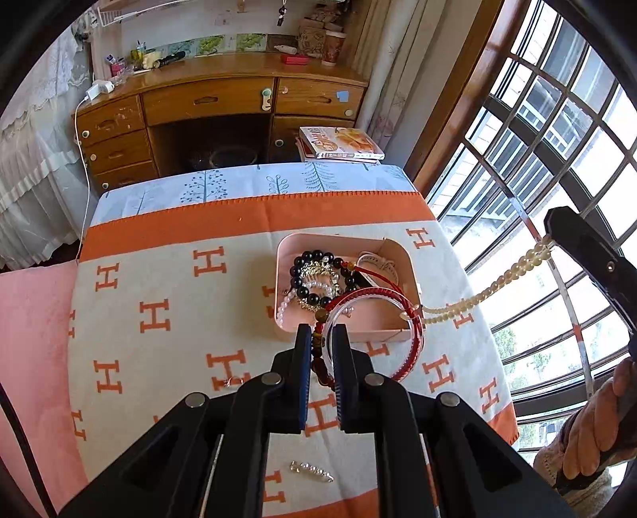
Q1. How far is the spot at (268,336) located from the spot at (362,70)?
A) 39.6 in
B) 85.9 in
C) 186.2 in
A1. A

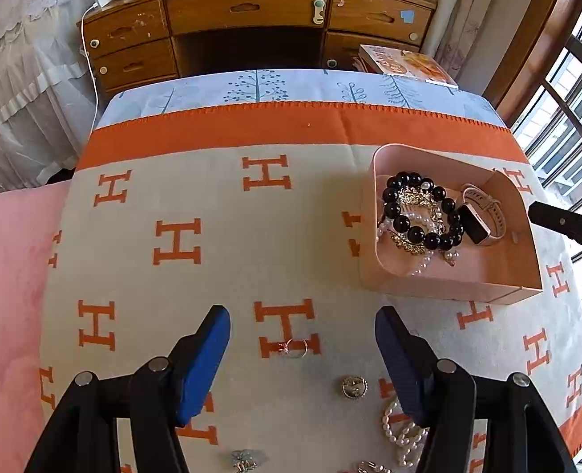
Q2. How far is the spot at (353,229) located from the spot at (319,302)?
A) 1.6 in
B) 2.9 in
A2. B

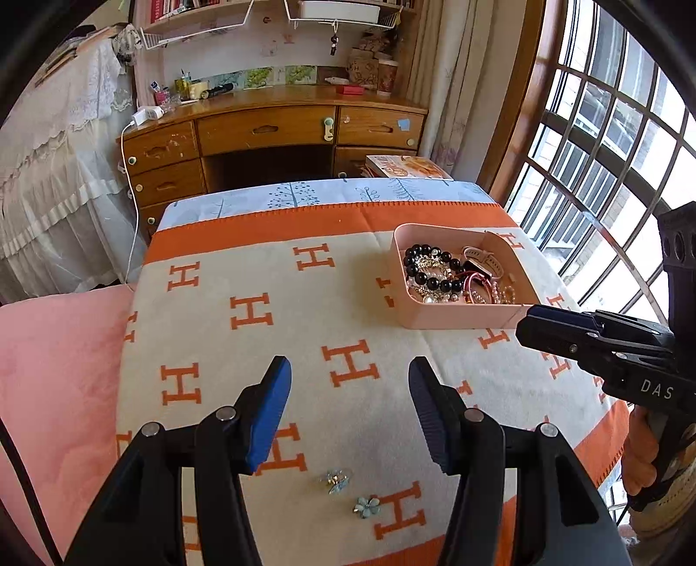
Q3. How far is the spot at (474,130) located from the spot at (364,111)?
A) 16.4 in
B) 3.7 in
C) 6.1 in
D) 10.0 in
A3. A

